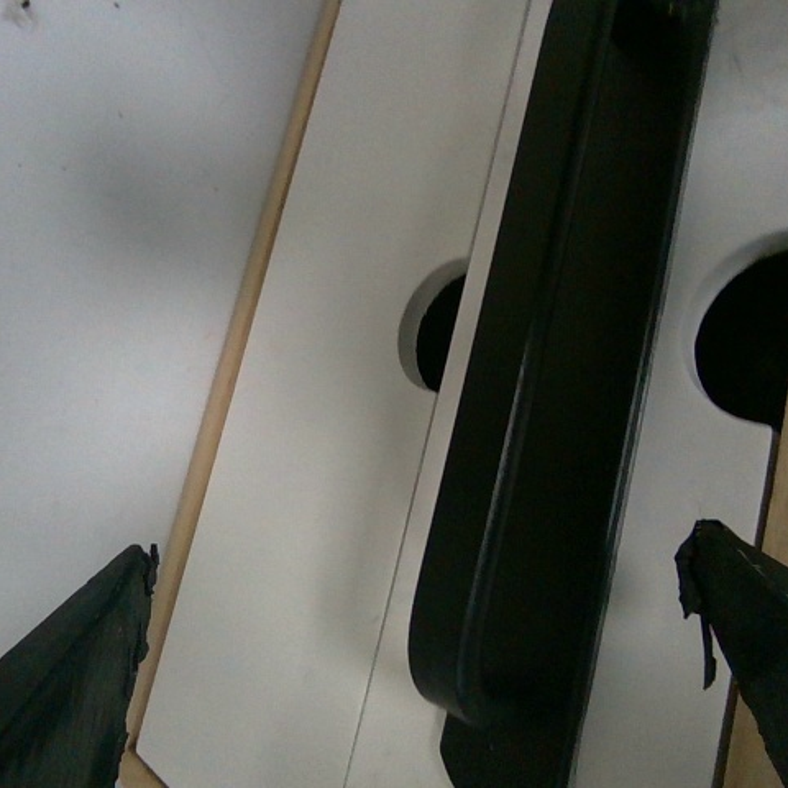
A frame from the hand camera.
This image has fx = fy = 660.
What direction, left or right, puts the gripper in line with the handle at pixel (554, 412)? right
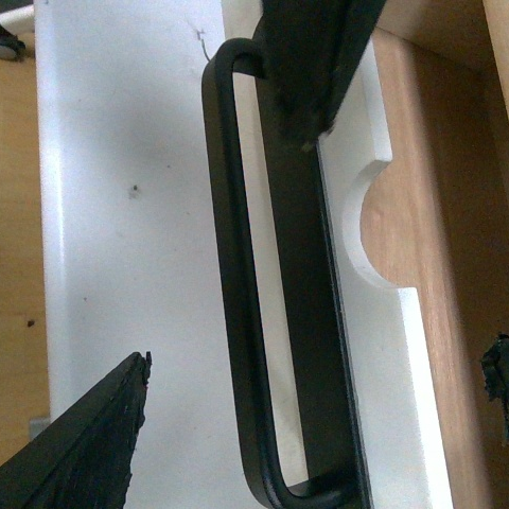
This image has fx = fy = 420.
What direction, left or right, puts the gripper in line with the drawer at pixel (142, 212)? left
